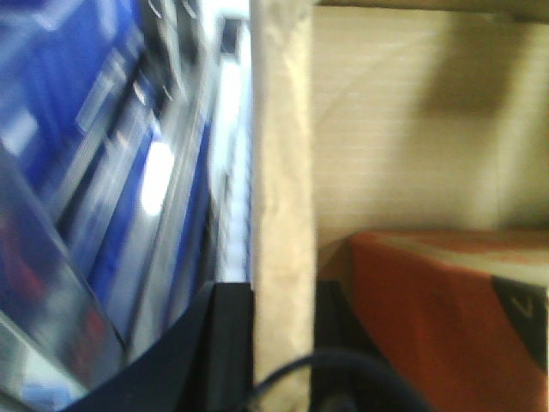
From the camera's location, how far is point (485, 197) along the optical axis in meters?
0.27

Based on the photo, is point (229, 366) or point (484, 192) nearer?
point (229, 366)

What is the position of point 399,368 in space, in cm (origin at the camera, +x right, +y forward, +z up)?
(6.8, 21.6, -9.2)

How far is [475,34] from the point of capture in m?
0.26

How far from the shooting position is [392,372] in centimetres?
7.1

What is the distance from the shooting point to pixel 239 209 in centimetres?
50.5

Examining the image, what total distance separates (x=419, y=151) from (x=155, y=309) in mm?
295

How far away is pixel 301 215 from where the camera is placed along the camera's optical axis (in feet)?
0.28

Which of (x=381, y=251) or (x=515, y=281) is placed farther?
(x=381, y=251)

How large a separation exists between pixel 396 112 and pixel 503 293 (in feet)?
0.51

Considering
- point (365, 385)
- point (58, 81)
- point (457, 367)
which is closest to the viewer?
point (365, 385)

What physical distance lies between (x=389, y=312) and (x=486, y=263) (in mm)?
78

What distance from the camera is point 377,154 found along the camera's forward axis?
0.26 metres

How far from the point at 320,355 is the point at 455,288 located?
9.5cm

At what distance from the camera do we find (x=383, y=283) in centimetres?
21.8

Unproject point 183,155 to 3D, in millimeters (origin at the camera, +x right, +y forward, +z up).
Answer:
(-110, 582, 43)

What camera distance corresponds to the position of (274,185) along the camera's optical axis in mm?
86
